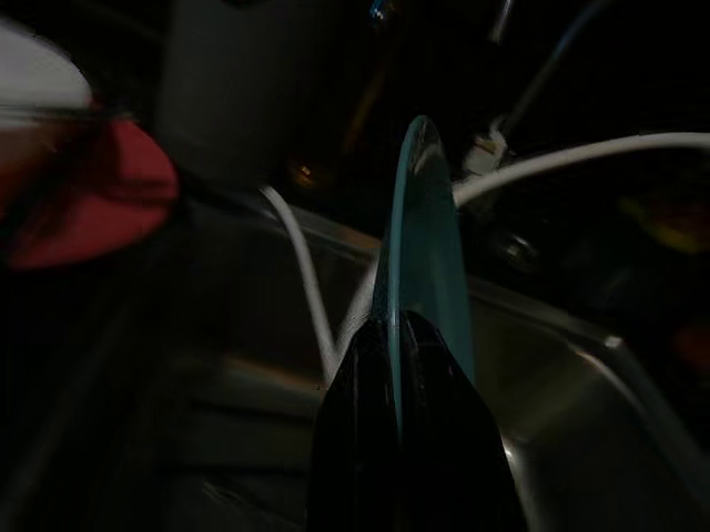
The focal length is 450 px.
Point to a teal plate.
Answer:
[419, 254]

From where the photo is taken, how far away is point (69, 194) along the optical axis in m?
0.257

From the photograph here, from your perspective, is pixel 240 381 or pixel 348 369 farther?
pixel 240 381

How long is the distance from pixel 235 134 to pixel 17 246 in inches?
7.11

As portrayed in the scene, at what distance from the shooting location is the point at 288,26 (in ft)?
1.002

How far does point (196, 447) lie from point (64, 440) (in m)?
0.220

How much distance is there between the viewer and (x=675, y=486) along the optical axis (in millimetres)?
410

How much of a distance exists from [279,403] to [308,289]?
0.150 metres

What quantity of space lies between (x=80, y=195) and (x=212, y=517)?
29.4 centimetres

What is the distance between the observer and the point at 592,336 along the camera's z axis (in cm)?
51.6

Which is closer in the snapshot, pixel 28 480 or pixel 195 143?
pixel 28 480

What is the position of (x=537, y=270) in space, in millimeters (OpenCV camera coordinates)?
(217, 15, 531)

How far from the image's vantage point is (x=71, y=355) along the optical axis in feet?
0.720

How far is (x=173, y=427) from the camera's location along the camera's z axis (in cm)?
42.8

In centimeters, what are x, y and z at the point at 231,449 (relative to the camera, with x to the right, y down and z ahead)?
(-12.0, 18.8, 44.1)

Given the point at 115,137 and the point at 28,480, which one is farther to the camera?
the point at 115,137

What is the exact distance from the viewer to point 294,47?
1.036 feet

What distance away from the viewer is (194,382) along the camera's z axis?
463 millimetres
